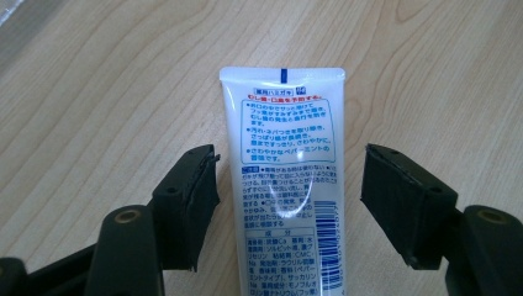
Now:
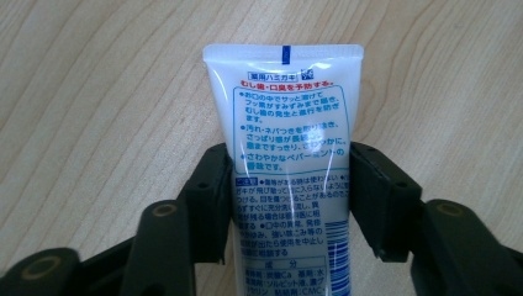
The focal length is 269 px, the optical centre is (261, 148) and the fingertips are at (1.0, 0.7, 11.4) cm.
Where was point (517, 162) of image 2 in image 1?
[485, 171]
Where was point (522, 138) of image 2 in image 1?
[487, 151]
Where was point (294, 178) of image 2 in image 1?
[289, 167]
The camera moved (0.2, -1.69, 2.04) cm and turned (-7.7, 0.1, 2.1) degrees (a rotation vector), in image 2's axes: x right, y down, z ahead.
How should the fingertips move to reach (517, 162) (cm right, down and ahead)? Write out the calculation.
Match in image 1: (485, 171)
Lens distortion: small
Without the rotation = (485, 171) rotated by (7.7, -0.1, -2.1) degrees = (484, 127)
Disparity in y = 127 - 162 = -35 px
Pixels from centre = 127 - 148 = -21 px
Depth = (focal length * move down - pixels from centre * move ahead) / disparity = (269 * (-1.69) - (-21) * 2.04) / (-35) = (-454.61 - (-42.84)) / (-35) = -411.77 / (-35) = 11.8 cm
Right of the camera = (x - centre x) * depth / focal length = (517 - 261) * 11.8 / 269 = 11.2 cm
Down from the camera = (y - centre y) * depth / focal length = (162 - 148) * 11.8 / 269 = 0.6 cm
From the fingertips = (right, down, depth) - fingertips = (11.2, 0.6, 11.8) - (1.0, 0.7, 11.4) = (10.2, -0.1, 0.4) cm
Would closing now pinch that exact spot? no
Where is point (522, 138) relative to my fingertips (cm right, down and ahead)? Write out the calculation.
Match in image 1: (487, 151)
Lens distortion: small
Without the rotation = (487, 151) rotated by (7.7, -0.1, -2.1) degrees = (488, 106)
Disparity in x = 488 - 522 = -34 px
Pixels from centre = 488 - 261 = 227 px
Depth = (focal length * move right - pixels from centre * move ahead) / disparity = (269 * 0.2 - 227 * 2.04) / (-34) = (53.8 - 463.08) / (-34) = -409.28 / (-34) = 12.0 cm
Right of the camera ≈ 11.8 cm
Down from the camera ≈ -0.4 cm
From the fingertips = (right, down, depth) - fingertips = (11.8, -0.4, 12.0) - (1.0, 0.7, 11.4) = (10.8, -1.1, 0.6) cm
Would closing now pinch that exact spot? no
